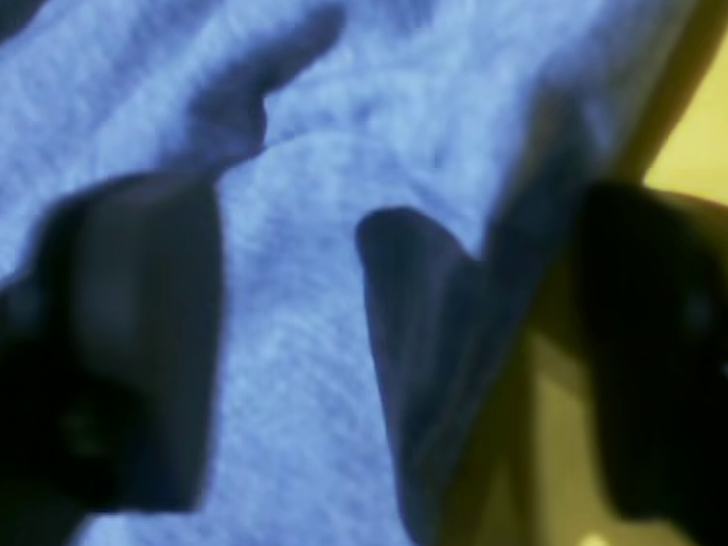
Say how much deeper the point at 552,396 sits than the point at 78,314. About 2.8 cm further away.
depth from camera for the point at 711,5 Maybe 10.4 cm.
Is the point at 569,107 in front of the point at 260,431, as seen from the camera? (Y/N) Y
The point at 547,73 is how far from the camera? It's 10.2 cm away.
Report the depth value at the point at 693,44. I'd estimate 10.2 cm.
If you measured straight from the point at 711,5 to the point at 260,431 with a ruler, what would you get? Just about 9.4 cm.
